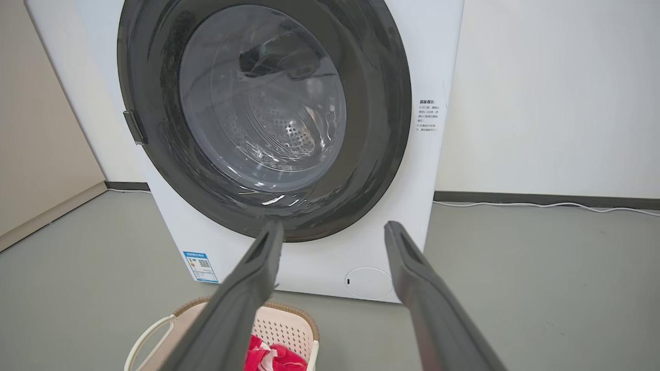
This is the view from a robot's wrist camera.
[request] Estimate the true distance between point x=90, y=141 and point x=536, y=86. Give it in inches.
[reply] Roughly 70.5 in in a straight line.
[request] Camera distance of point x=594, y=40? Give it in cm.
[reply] I'd say 64.8 cm.
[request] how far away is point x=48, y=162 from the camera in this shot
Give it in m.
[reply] 0.993 m from the camera.
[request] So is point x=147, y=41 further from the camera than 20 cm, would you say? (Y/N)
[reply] Y.
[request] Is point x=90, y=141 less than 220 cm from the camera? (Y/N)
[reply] Y.
